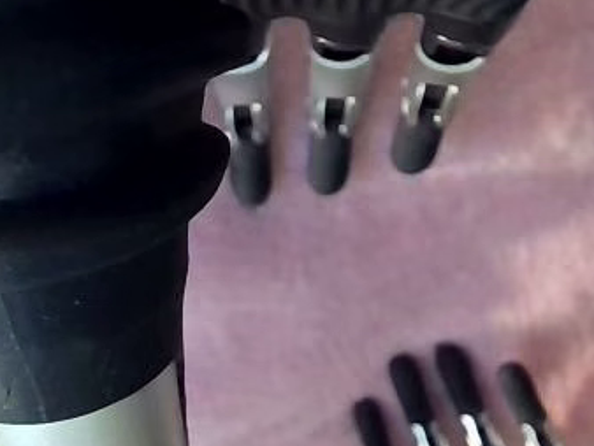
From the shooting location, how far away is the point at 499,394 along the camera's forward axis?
8.16 inches

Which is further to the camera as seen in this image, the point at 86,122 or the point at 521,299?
the point at 521,299

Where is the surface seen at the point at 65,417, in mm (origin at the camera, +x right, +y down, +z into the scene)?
(-32, 27, 71)

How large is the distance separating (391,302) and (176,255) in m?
0.14

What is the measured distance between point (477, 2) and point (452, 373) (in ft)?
0.51

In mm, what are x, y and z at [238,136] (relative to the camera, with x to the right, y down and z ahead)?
(-17, -25, 158)

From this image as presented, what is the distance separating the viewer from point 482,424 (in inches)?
8.16

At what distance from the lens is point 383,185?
0.617 feet

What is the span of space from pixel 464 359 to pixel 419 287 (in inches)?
1.43

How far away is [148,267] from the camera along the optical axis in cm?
6.9

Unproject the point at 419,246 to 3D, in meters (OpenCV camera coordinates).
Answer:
(0.045, 0.009, 0.195)

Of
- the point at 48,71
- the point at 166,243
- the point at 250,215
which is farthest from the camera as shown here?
the point at 250,215

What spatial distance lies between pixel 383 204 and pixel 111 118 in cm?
14.4

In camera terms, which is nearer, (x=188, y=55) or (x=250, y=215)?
(x=188, y=55)

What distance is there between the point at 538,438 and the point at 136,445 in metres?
0.19

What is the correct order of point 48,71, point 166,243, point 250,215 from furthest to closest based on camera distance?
point 250,215, point 166,243, point 48,71

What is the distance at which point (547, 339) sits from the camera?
20.8cm

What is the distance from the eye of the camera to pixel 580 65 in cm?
18.4

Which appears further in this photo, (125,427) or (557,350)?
(557,350)

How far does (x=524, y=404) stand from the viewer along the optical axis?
205mm

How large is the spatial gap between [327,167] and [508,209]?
7.0 centimetres

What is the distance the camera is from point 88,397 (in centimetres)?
7.2

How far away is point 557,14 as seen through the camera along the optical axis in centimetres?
18.1
